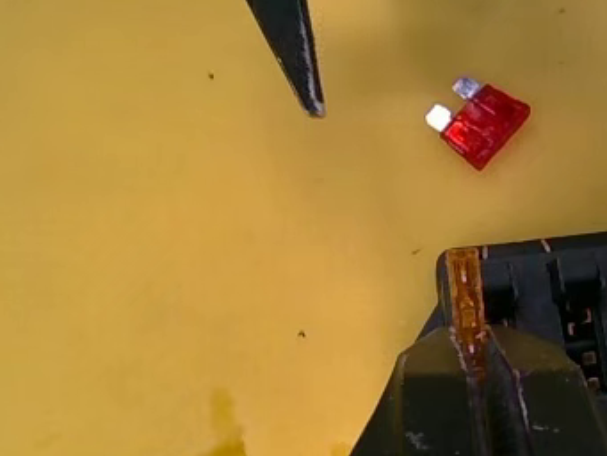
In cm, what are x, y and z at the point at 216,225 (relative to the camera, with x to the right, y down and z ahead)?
(-2.0, 0.0, 16.8)

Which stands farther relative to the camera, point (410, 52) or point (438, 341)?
point (410, 52)

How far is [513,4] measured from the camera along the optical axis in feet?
0.58

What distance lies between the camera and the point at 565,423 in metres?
0.07

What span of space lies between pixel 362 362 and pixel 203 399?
0.04 m

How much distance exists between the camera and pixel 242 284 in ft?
0.53

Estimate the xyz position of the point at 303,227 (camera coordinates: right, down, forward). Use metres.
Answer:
(0.000, 0.000, 0.165)

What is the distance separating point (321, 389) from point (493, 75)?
8.7 centimetres

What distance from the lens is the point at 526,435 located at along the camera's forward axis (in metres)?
0.07

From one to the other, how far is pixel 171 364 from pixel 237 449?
2.5 cm

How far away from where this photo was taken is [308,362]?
0.506ft

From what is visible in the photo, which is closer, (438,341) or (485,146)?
(438,341)

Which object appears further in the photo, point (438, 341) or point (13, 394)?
point (13, 394)

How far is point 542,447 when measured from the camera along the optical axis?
0.06 m

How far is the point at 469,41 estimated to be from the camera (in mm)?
174

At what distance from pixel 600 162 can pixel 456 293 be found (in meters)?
0.07

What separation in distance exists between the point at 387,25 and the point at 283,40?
2.58 inches

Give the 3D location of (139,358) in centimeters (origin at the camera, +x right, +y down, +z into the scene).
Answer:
(-3.6, 3.0, 16.1)

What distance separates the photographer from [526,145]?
6.41 inches

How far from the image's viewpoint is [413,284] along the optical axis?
6.13 inches

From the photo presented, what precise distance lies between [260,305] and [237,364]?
0.046ft
